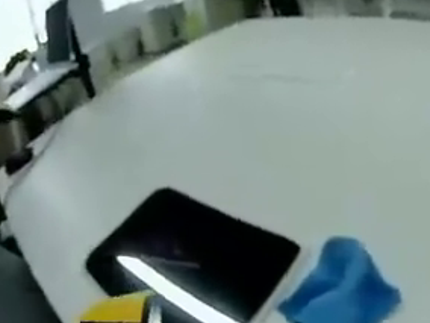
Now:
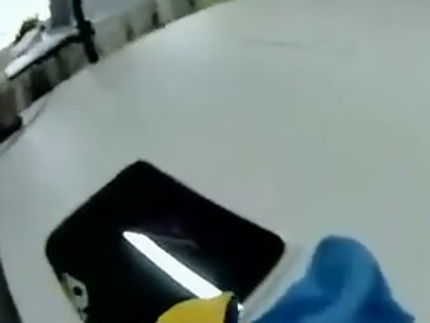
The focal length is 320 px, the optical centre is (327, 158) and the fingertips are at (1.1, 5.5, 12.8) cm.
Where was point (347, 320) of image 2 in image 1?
[349, 296]
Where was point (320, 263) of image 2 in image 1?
[329, 256]
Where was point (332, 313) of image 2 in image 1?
[338, 291]
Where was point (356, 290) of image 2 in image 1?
[355, 274]
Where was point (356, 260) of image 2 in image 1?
[354, 253]
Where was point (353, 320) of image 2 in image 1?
[354, 296]
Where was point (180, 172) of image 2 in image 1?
[203, 196]
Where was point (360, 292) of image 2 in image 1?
[358, 275]
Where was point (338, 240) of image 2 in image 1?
[341, 240]
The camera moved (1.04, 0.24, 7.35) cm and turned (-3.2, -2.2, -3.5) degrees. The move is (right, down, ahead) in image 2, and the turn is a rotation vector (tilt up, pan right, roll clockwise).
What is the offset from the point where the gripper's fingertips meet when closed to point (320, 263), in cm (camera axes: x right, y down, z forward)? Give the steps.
Same point in image 1: (329, 256)
Lens distortion: small
Without the rotation = (329, 256) rotated by (3.2, 2.2, 3.5) degrees = (336, 237)
Disparity in y = 237 - 263 = -26 px
Pixels from centre = 237 - 158 = 79 px
Depth = (focal length * move down - pixels from centre * move ahead) / disparity = (320 * 0.24 - 79 * 7.35) / (-26) = (76.8 - 580.65) / (-26) = -503.85 / (-26) = 19.4 cm
Right of the camera ≈ -0.5 cm
Down from the camera ≈ 6.6 cm
Offset = (right, down, depth) - fingertips = (-0.5, 6.6, 19.4) - (1.1, 5.5, 12.8) = (-1.6, 1.1, 6.6) cm
Between the fingers? no
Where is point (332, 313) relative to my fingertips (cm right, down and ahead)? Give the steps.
Same point in image 1: (338, 291)
Lens distortion: too large to triangulate
Estimated depth ≈ 16.6 cm
Right of the camera ≈ 0.3 cm
Down from the camera ≈ 8.8 cm
Offset = (right, down, depth) - fingertips = (0.3, 8.8, 16.6) - (1.1, 5.5, 12.8) = (-0.8, 3.3, 3.8) cm
Between the fingers? no
